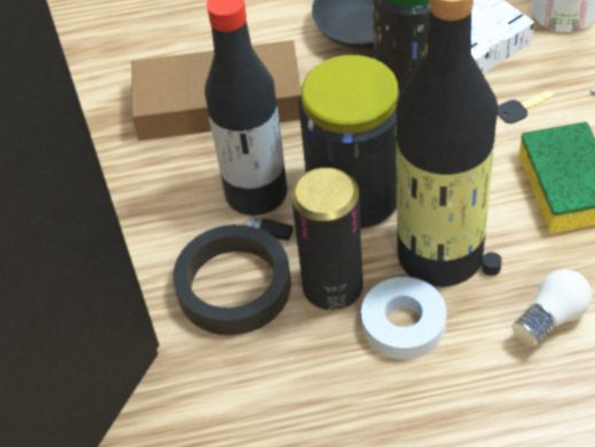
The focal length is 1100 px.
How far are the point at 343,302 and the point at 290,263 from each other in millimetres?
72

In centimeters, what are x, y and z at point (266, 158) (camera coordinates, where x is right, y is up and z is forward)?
(-2.7, 5.7, 96.2)

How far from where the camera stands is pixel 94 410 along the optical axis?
0.855 m

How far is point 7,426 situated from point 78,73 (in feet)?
1.664

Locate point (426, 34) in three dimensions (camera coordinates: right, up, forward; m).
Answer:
(0.117, 0.172, 1.000)

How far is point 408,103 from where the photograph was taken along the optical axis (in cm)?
81.3

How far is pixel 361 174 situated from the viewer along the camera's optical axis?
93.2 centimetres

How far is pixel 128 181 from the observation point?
1.055m

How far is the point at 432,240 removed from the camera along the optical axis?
90.3cm

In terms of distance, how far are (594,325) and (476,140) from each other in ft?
0.703

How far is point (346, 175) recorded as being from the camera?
863 mm

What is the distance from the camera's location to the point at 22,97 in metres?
0.640

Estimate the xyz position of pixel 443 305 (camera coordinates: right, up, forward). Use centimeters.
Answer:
(12.2, -6.9, 91.8)

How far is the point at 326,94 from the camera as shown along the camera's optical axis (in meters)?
0.907

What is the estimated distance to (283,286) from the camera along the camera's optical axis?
0.936 metres
